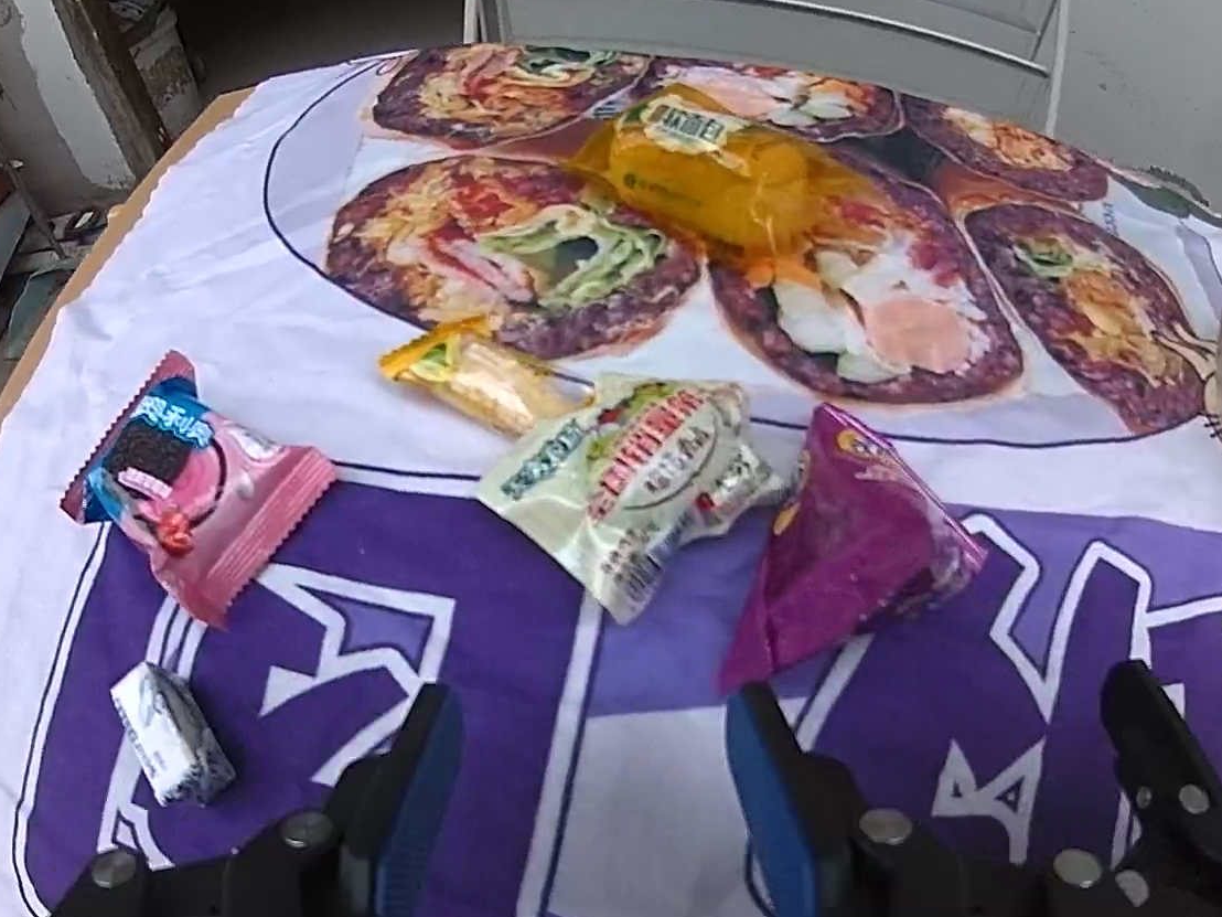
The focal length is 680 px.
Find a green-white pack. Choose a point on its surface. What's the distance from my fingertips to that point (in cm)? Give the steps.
Where the fingertips would meet: at (600, 707), depth ≈ 12.9 cm
Green-white pack: at (638, 484), depth ≈ 15.4 cm
Ahead = object depth - fingertip depth = 15.4 - 12.9 = 2.5 cm
Right of the fingertips ≈ 0.9 cm
Down from the fingertips ≈ -4.5 cm
Total distance = √(ahead² + right² + down²) = √(2.5² + 0.9² + (-4.5)²) = 5.2 cm
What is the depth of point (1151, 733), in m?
0.099
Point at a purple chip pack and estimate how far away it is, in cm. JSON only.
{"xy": [847, 551], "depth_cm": 13.3}
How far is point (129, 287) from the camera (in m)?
0.246
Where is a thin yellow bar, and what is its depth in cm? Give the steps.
Pixel: (483, 380)
Edge pixels: (463, 414), (498, 343)
Apparent span = √((498 - 463)² + (414 - 343)²) = 79 px
Real span ≈ 2.2 cm
Distance = focal length × real span / apparent span = 680 × 2.2 / 79 = 18.9 cm
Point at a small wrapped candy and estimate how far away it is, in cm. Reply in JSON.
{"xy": [174, 749], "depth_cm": 13.6}
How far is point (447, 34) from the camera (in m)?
1.380
